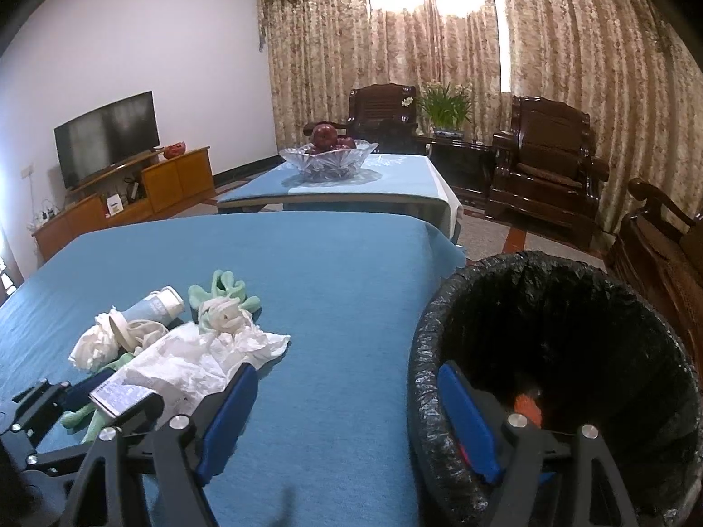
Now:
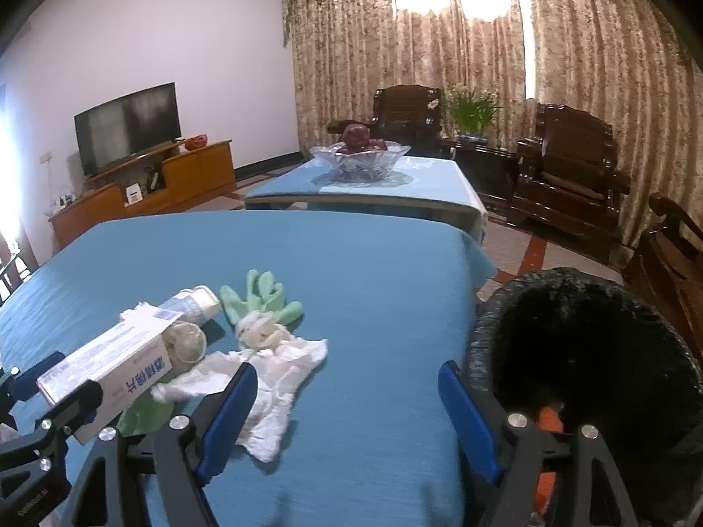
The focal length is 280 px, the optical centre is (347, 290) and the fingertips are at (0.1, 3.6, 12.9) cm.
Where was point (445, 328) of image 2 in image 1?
[401, 314]
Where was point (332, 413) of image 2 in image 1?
[287, 401]
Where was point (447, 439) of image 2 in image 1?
[398, 424]
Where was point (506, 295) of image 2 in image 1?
[461, 280]
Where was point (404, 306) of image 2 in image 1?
[361, 295]
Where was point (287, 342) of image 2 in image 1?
[248, 330]
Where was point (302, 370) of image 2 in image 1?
[257, 361]
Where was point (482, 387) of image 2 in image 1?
[427, 371]
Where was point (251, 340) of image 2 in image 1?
[215, 319]
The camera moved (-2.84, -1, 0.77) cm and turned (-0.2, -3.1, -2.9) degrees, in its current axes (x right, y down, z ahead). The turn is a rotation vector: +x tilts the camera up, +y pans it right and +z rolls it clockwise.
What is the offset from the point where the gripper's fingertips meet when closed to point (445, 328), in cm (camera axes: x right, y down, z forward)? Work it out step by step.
In image 1: (401, 314)
Lens distortion: too large to triangulate
Depth by eye ≈ 24.8 cm
Right of the camera ≈ 9.1 cm
Down from the camera ≈ 3.5 cm
Offset = (right, down, depth) - fingertips = (9.1, 3.5, 24.8) - (0.1, 3.6, 12.9) = (9.0, -0.1, 11.9) cm
If I closed now, would that point be between the fingertips? no
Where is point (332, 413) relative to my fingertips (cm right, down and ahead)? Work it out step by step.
In image 1: (287, 401)
Lens distortion: too large to triangulate
Depth by eye ≈ 18.5 cm
Right of the camera ≈ -1.1 cm
Down from the camera ≈ 8.8 cm
Offset = (right, down, depth) - fingertips = (-1.1, 8.8, 18.5) - (0.1, 3.6, 12.9) = (-1.2, 5.2, 5.6) cm
If I closed now, would that point be between the fingertips? no
